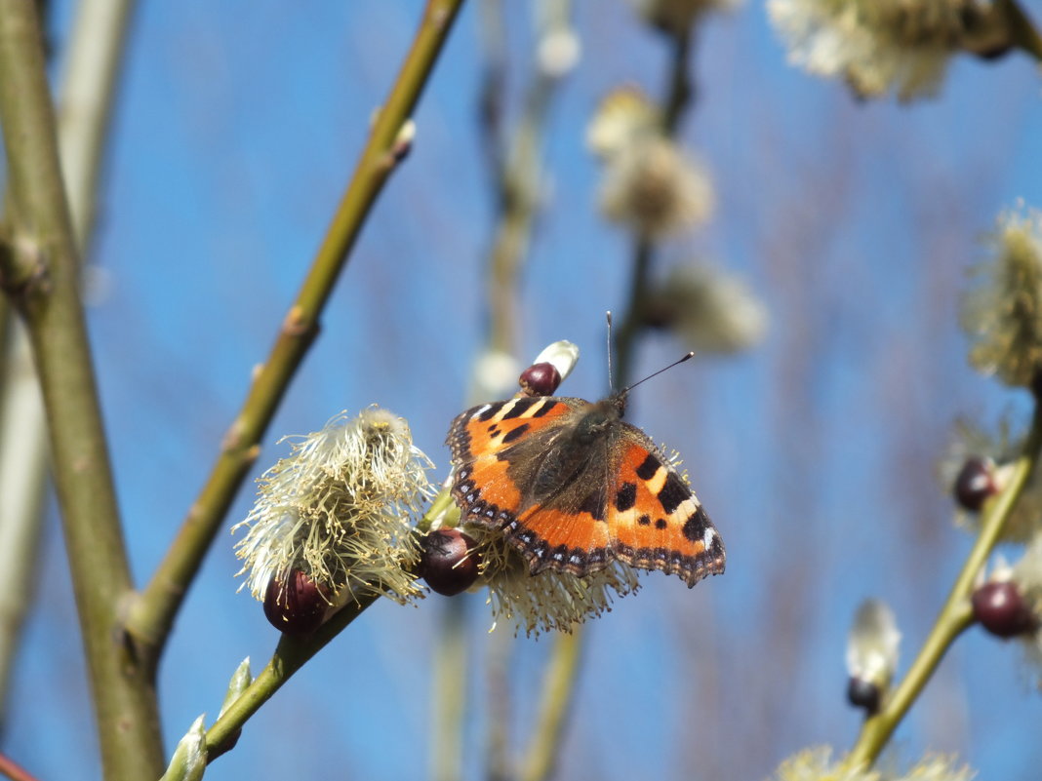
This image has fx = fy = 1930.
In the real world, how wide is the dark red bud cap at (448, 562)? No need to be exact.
10 mm

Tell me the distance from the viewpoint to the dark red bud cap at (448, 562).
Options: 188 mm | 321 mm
321 mm

